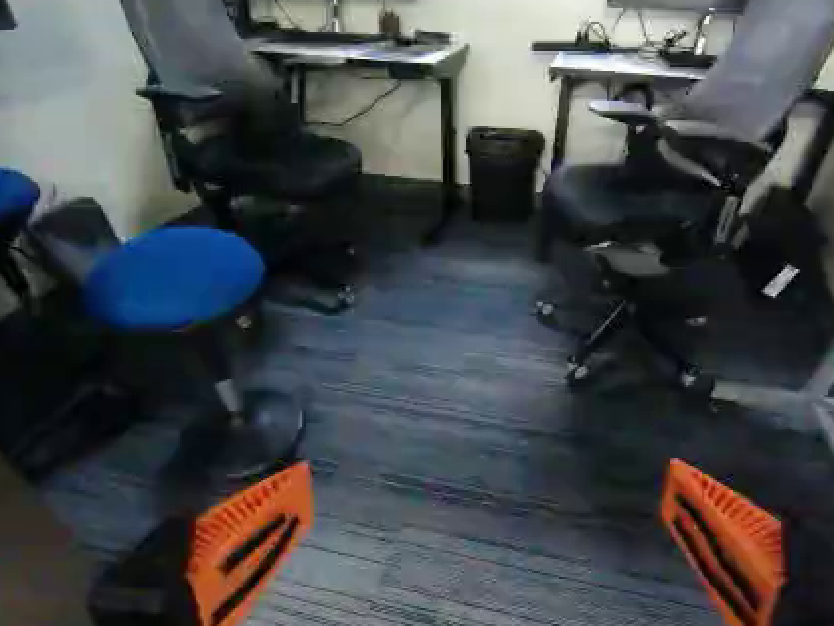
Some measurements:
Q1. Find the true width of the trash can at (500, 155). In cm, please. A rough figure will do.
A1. 32 cm

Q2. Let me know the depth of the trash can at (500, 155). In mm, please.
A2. 2277 mm

